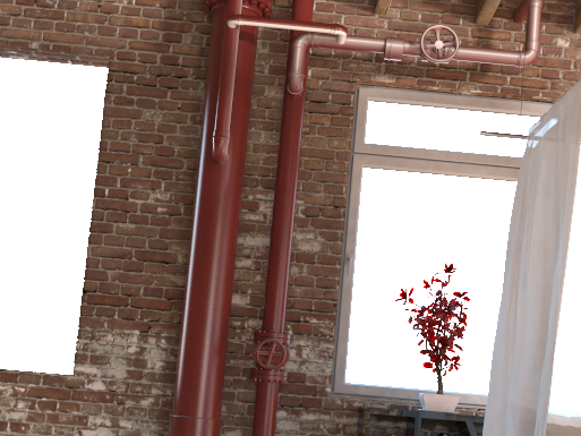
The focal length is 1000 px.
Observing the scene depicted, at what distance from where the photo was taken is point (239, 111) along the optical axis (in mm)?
5424

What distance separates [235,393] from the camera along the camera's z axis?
17.9 ft

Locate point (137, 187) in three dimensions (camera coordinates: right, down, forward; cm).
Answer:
(-85, -17, 564)

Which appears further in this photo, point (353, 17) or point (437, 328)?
point (353, 17)

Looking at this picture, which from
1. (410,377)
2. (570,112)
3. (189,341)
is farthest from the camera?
(410,377)

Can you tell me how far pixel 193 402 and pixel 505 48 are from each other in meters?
2.69

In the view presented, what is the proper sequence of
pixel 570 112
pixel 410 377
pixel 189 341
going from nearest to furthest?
pixel 570 112, pixel 189 341, pixel 410 377

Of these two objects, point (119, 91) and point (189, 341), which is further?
point (119, 91)

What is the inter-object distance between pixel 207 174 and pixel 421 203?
1270mm

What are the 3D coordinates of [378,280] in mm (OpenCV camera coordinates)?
(507, 356, 5669)

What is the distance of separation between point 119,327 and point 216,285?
2.15ft

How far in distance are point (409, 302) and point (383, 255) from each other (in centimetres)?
31

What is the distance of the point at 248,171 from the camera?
18.6ft

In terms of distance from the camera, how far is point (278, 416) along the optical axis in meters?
5.43

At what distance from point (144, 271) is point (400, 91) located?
1.80 meters

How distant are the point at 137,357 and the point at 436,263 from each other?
1.76m

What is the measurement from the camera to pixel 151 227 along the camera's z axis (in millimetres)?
5602

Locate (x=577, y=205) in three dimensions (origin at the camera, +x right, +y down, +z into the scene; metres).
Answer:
(1.26, -0.05, 4.37)

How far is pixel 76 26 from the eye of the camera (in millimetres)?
5791

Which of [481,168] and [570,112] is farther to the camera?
[481,168]

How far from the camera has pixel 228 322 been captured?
5.29 m

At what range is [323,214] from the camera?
5.63 m

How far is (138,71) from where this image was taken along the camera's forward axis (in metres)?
5.75
